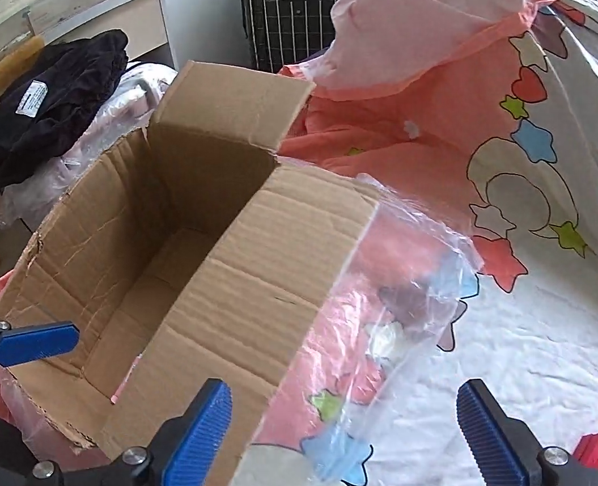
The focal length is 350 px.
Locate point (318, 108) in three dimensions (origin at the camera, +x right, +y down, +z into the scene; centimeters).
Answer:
(2.7, -21.8, 53.2)

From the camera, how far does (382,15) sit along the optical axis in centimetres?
37.9

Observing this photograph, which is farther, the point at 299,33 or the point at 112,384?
the point at 299,33

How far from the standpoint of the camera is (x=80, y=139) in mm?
424

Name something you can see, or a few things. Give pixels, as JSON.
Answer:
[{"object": "desk", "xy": [128, 25]}, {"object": "black garment", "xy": [53, 104]}]

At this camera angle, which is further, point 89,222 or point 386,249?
point 386,249

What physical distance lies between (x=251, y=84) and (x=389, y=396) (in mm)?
317

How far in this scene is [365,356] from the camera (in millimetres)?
312

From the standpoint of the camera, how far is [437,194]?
0.445 metres

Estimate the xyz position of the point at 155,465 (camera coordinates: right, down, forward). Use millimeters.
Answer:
(-38, 52, 67)

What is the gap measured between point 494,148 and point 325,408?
1.327ft

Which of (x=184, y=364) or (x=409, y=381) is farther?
(x=409, y=381)

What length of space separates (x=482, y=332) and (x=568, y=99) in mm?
312

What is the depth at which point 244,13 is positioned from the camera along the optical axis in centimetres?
84.3

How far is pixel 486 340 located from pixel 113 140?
57.9 centimetres

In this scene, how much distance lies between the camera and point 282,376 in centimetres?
17.0

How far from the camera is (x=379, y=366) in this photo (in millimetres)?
307

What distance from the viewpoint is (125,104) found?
0.465 meters
